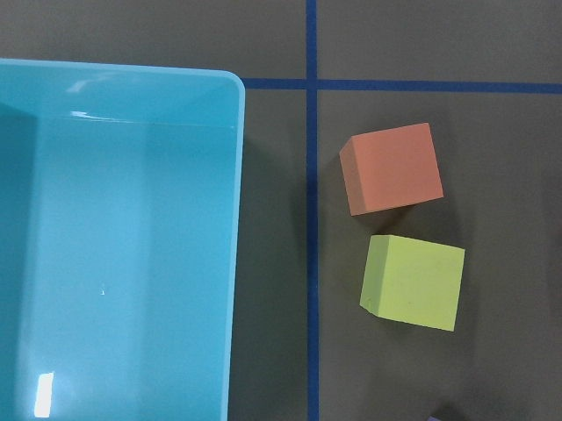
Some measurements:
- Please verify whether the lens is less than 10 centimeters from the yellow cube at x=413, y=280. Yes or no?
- No.
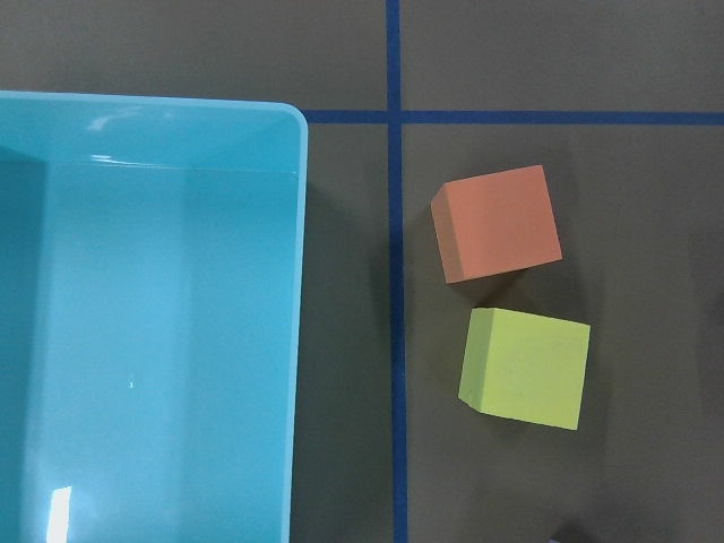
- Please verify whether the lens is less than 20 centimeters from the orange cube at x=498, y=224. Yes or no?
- No.
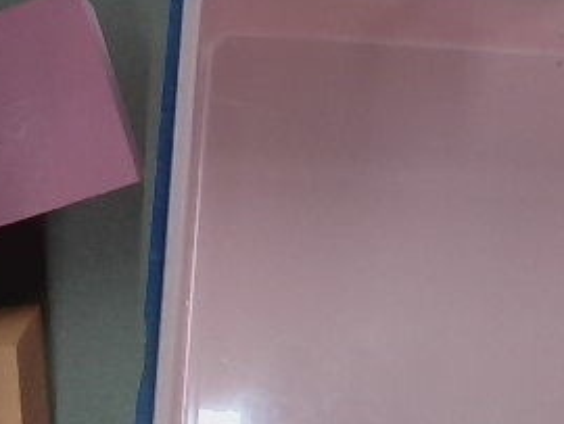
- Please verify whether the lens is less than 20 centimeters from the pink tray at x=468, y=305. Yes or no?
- No.
